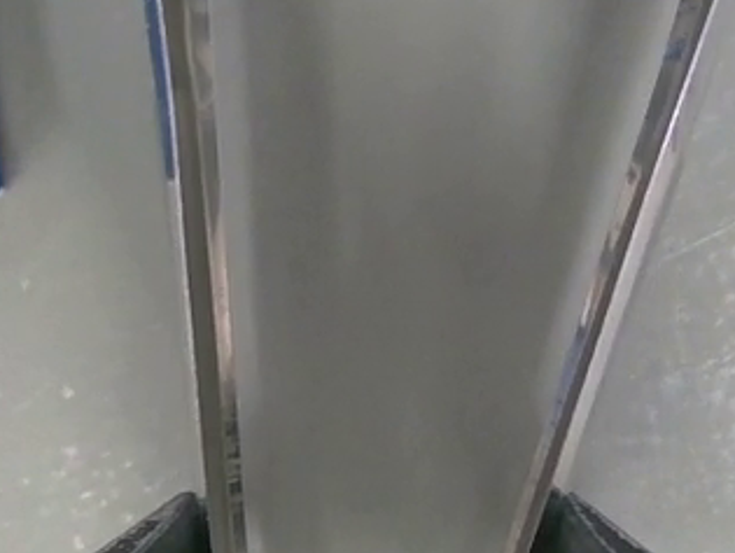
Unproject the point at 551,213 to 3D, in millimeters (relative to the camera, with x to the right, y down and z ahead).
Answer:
(28, -9, 138)

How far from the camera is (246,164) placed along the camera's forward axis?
5.61 inches

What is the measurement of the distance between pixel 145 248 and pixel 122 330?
14mm

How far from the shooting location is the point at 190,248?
14.6cm

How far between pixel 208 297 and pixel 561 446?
0.061m

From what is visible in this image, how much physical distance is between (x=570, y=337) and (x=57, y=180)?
0.083 meters

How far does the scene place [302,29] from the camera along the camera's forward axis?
0.138 metres

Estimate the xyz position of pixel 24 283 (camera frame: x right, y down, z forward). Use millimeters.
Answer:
(-55, 1, 150)

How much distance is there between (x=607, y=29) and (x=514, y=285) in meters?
0.039

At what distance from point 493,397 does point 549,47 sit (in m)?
0.053

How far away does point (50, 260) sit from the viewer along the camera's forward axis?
0.487 feet

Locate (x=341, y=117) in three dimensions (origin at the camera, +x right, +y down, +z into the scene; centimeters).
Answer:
(-0.4, -2.3, 14.0)

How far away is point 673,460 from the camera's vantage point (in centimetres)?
14.2

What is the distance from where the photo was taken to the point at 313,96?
14.0 cm

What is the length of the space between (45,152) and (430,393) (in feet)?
0.231

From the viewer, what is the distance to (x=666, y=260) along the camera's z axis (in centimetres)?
13.7

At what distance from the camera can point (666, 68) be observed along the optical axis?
0.437 ft

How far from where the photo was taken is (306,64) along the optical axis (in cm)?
13.9
